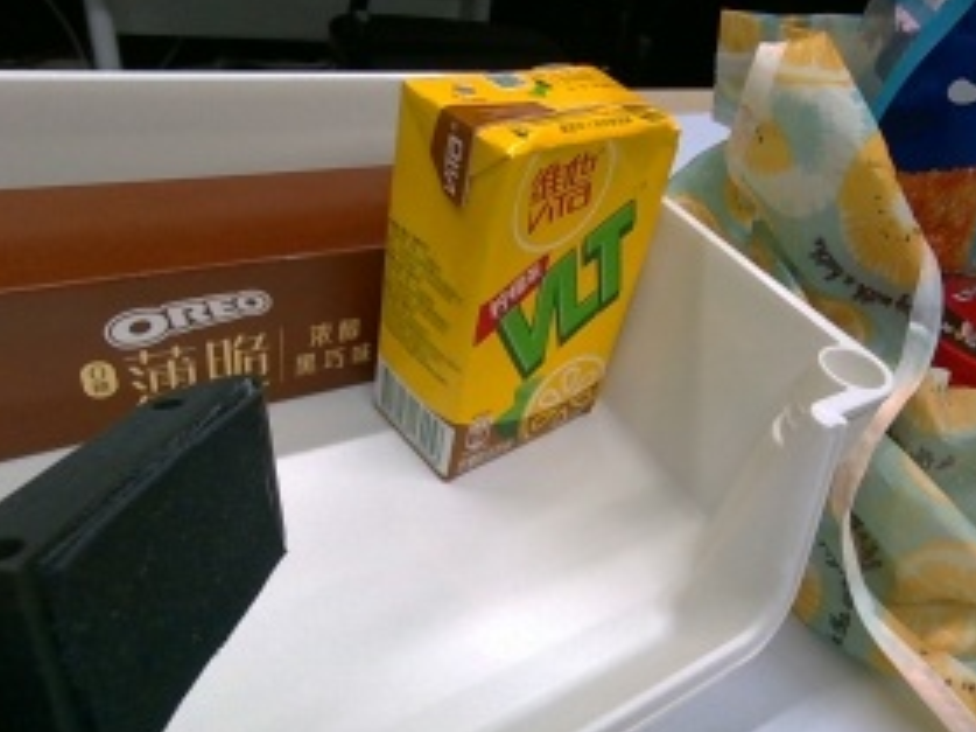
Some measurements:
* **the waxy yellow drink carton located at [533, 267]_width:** 7 cm
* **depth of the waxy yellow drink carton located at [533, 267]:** 20 cm
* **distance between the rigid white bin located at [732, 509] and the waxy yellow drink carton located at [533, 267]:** 8 cm
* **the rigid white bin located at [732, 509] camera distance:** 20 cm
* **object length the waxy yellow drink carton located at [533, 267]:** 11 cm
